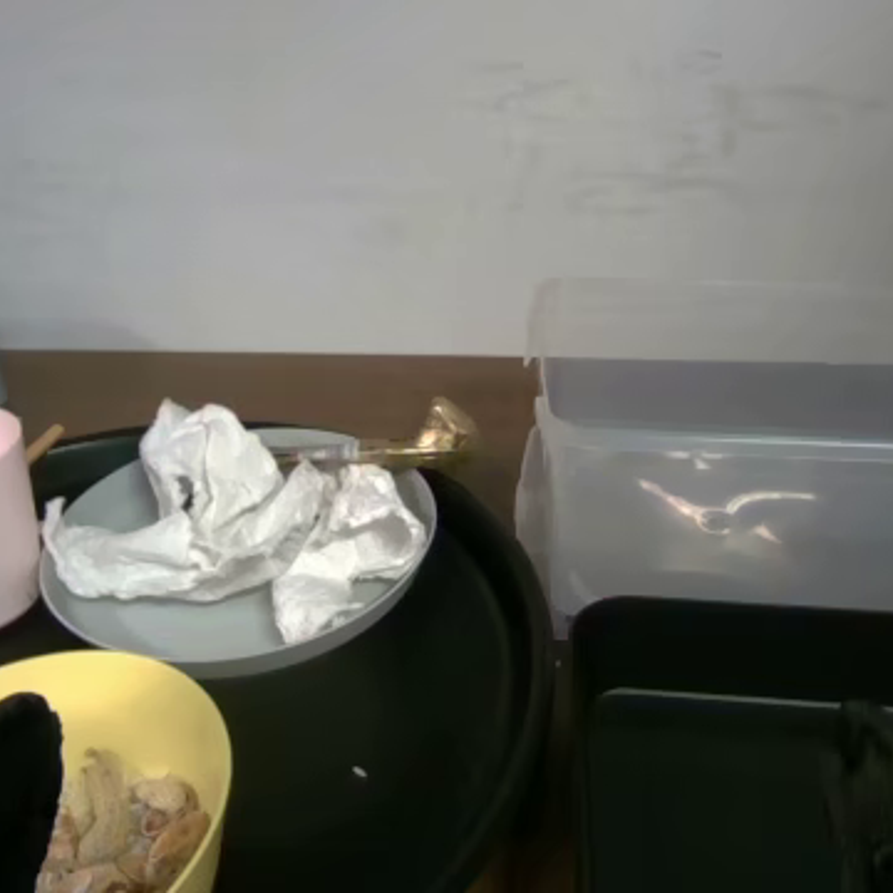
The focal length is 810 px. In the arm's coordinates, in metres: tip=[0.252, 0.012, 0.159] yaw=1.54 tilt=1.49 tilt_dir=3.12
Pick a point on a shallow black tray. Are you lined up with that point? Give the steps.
Shallow black tray: pixel (718, 790)
Going straight down, the gripper lands: below the picture
Offset right in the picture: about 0.093 m
Offset up in the picture: about 0.121 m
Picture right, in the arm's axes = (cos(yaw), sin(yaw)) = (cos(1.54), sin(1.54)) = (0.031, 1.000)
Picture up, in the arm's axes = (-sin(yaw), cos(yaw)) = (-1.000, 0.031)
Move = offset right * picture right + offset up * picture up = 0.093 * (0.031, 1.000) + 0.121 * (-1.000, 0.031) = (-0.118, 0.097) m
Target = tip + move = (0.252, 0.012) + (-0.118, 0.097) = (0.134, 0.109) m
Length of the move = sqrt((-0.118)^2 + 0.097^2) = 0.153 m
Lined up (within 0.02 m)? 0.153 >= 0.02, so no
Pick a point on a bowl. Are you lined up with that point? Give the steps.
Bowl: pixel (159, 708)
Going straight down, the gripper lands: below the picture
Offset right in the picture: about -0.094 m
Offset up in the picture: about 0.120 m
Picture right, in the arm's axes = (cos(yaw), sin(yaw)) = (cos(1.54), sin(1.54)) = (0.031, 1.000)
Picture up, in the arm's axes = (-sin(yaw), cos(yaw)) = (-1.000, 0.031)
Move = offset right * picture right + offset up * picture up = -0.094 * (0.031, 1.000) + 0.120 * (-1.000, 0.031) = (-0.123, -0.090) m
Target = tip + move = (0.252, 0.012) + (-0.123, -0.090) = (0.129, -0.078) m
Length of the move = sqrt((-0.123)^2 + (-0.090)^2) = 0.152 m
Lined up (within 0.02 m)? 0.152 >= 0.02, so no
